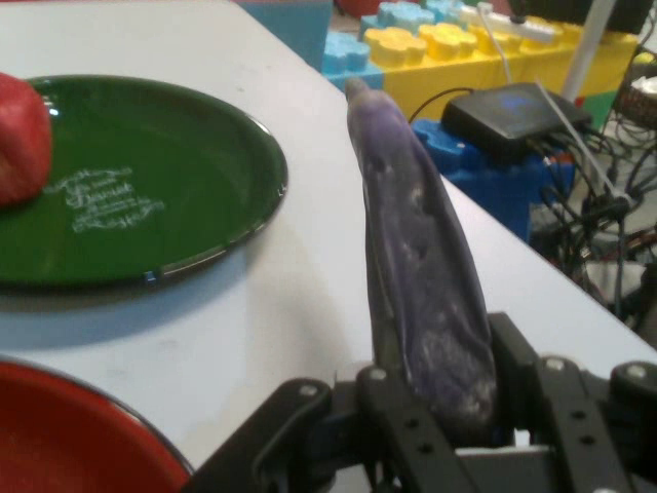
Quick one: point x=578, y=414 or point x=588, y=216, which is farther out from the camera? point x=588, y=216
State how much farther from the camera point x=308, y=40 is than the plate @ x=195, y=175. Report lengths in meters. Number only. 0.699
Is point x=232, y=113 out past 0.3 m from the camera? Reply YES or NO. YES
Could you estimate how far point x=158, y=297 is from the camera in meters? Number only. 0.317
